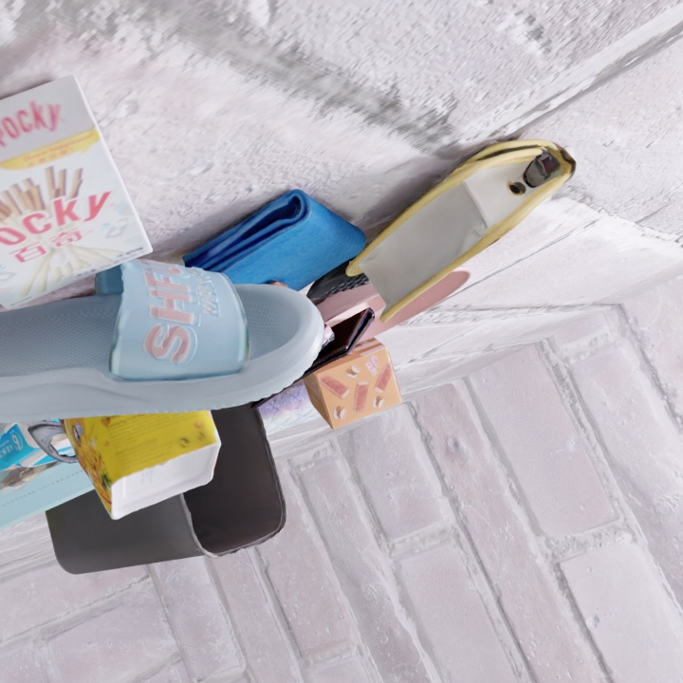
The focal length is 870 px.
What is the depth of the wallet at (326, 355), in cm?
83.2
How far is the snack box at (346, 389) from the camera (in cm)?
106.5
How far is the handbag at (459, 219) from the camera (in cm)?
67.7
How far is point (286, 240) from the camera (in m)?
0.582
